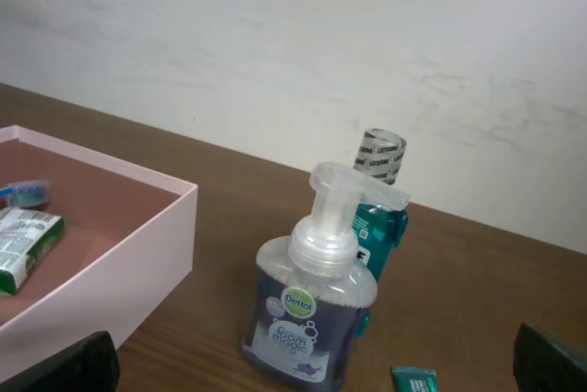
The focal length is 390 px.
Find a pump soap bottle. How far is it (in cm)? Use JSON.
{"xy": [316, 284], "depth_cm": 23.7}
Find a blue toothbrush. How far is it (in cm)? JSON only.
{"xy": [26, 194], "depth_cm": 35.4}
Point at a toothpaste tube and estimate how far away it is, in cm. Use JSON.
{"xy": [413, 378], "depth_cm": 30.0}
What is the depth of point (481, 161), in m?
0.579
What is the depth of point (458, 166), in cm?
58.9
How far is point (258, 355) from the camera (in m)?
0.281
